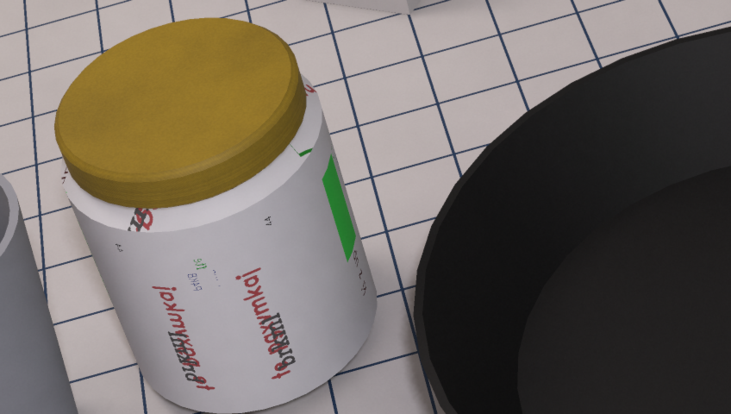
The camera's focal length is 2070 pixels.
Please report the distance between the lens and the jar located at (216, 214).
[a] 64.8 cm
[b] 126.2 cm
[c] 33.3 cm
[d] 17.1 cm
a
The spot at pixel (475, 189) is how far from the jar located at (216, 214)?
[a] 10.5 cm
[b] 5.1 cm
a
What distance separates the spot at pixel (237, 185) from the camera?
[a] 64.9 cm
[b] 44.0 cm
a
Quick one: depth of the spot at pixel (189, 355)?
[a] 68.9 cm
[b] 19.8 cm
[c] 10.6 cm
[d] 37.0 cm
a
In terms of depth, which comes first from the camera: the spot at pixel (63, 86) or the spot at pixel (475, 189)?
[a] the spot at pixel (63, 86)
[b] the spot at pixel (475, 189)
b
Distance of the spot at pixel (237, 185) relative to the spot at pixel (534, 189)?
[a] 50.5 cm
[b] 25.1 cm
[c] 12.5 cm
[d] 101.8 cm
c
